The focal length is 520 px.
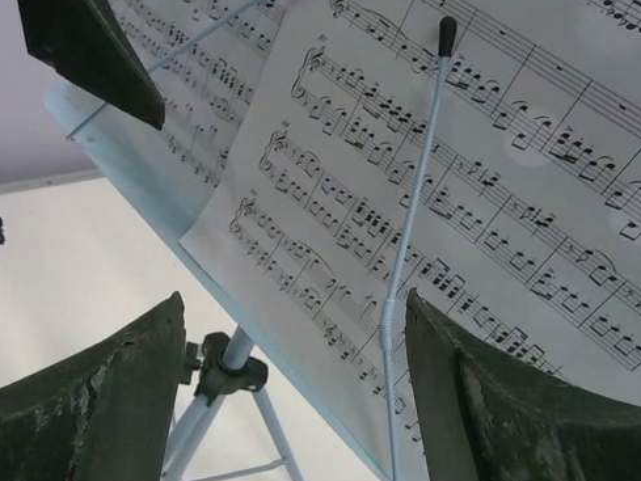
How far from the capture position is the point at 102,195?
0.886 m

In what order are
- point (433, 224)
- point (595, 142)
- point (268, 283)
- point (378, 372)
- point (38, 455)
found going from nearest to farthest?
point (38, 455), point (595, 142), point (433, 224), point (378, 372), point (268, 283)

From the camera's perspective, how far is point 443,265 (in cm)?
21.3

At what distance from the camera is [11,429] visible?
63 mm

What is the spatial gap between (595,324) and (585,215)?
40 millimetres

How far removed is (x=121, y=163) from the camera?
321mm

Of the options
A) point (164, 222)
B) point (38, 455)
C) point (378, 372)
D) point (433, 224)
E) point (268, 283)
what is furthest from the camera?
point (164, 222)

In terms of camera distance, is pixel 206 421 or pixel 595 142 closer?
pixel 595 142

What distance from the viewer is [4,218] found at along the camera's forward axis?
0.777 m

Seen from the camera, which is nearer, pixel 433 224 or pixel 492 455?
pixel 492 455

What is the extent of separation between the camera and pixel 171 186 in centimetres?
31.5

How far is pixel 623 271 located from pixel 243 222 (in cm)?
18.1

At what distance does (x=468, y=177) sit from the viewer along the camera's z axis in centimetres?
19.4

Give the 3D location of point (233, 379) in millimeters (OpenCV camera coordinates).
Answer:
(-69, 111, 411)

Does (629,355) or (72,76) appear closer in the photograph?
(629,355)

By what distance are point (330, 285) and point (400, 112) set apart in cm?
9.2

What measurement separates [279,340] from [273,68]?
13.3cm

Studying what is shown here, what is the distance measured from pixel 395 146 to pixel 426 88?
0.026 m

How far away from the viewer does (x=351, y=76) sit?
0.214 meters

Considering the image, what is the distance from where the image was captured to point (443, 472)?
107 mm

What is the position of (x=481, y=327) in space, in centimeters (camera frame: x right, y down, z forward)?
(6.6, 3.5, 21.0)

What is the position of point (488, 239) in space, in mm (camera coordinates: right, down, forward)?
(64, -1, 196)

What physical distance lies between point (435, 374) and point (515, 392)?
0.034m
